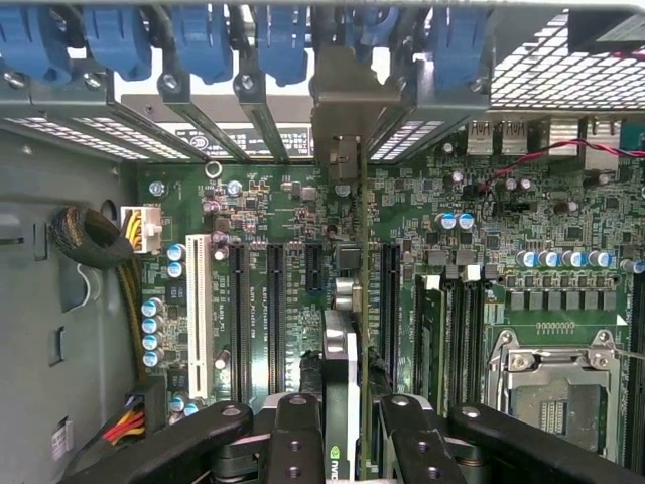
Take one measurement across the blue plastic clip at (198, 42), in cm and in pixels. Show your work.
Actual span ≈ 1.2 cm
Edges: (177, 47), (227, 37)
Span in pixels = √((227 − 177)² + (47 − 37)²) = 51 px
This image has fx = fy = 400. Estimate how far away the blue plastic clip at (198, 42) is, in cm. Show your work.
Depth = focal length × actual span ÷ span in pixels = 400 × 1.2 ÷ 51 = 9.4 cm
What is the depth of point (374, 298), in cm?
21.8
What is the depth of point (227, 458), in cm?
9.0
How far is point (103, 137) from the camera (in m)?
0.146
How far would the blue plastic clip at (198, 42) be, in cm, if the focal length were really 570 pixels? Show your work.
Depth = focal length × actual span ÷ span in pixels = 570 × 1.2 ÷ 51 = 13.4 cm
